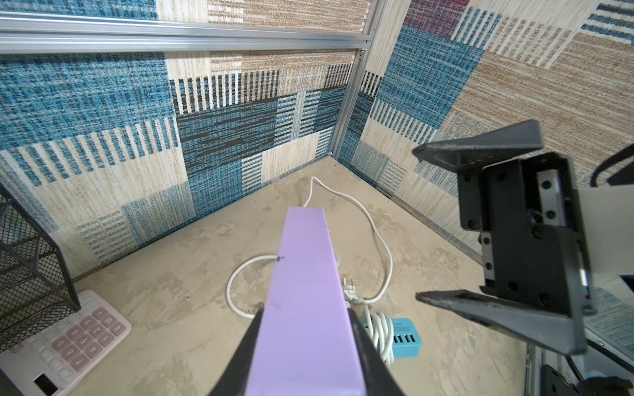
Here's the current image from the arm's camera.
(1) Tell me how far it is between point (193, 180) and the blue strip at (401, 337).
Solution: About 513 mm.
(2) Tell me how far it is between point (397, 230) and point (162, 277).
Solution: About 602 mm.
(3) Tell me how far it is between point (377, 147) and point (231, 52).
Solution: About 548 mm.
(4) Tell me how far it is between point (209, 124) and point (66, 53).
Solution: About 214 mm.
